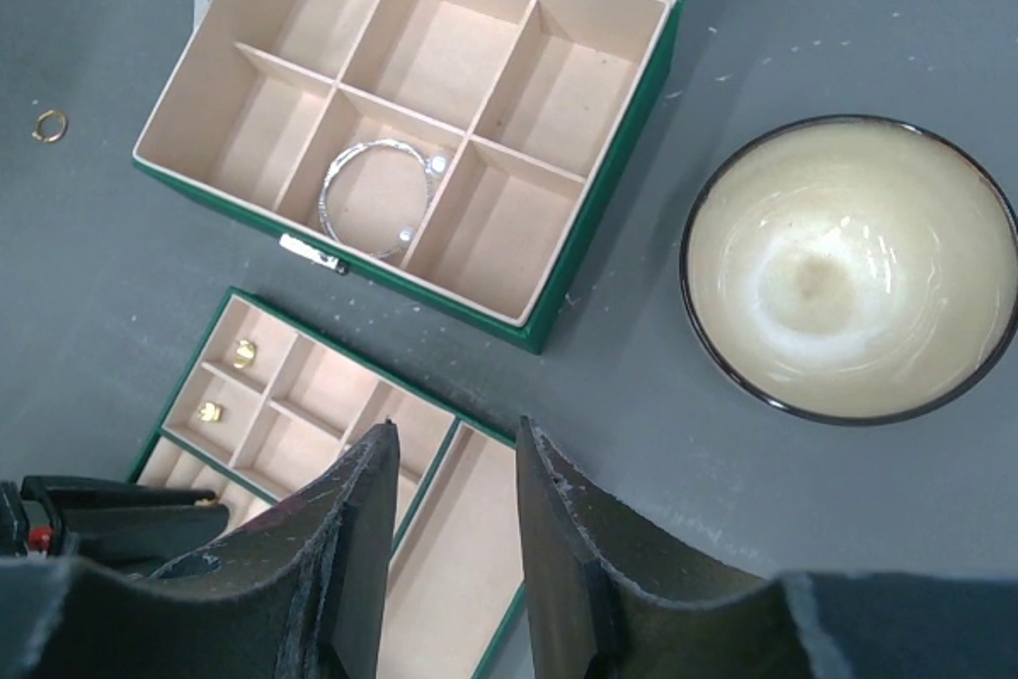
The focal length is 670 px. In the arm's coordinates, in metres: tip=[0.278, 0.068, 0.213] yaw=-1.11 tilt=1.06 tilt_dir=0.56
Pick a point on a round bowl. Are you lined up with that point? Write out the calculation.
Round bowl: pixel (850, 249)
Spot straight below the gripper: (527, 456)
Offset right in the image ≈ 0.155 m
Offset up in the image ≈ 0.096 m
Image right, in the arm's axes = (cos(yaw), sin(yaw)) = (cos(-1.11), sin(-1.11)) = (0.445, -0.896)
Image up, in the arm's axes = (-sin(yaw), cos(yaw)) = (0.896, 0.445)
Move = offset right × image right + offset up × image up = 0.155 × (0.445, -0.896) + 0.096 × (0.896, 0.445) = (0.155, -0.096) m
New position = tip + move = (0.278, 0.068) + (0.155, -0.096) = (0.433, -0.028) m
Length of the move = √(0.155² + (-0.096)²) = 0.182 m
Lined up (within 0.02 m)? 0.182 ≥ 0.02, so no
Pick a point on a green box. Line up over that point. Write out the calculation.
Green box: pixel (504, 53)
Spot straight below the gripper: (527, 456)
Offset right in the image ≈ -0.010 m
Offset up in the image ≈ 0.222 m
Image right, in the arm's axes = (cos(yaw), sin(yaw)) = (cos(-1.11), sin(-1.11)) = (0.445, -0.896)
Image up, in the arm's axes = (-sin(yaw), cos(yaw)) = (0.896, 0.445)
Move = offset right × image right + offset up × image up = -0.010 × (0.445, -0.896) + 0.222 × (0.896, 0.445) = (0.194, 0.108) m
New position = tip + move = (0.278, 0.068) + (0.194, 0.108) = (0.472, 0.176) m
Length of the move = √(0.194² + 0.108²) = 0.222 m
Lined up before the move (within 0.02 m)? 0.222 ≥ 0.02, so no
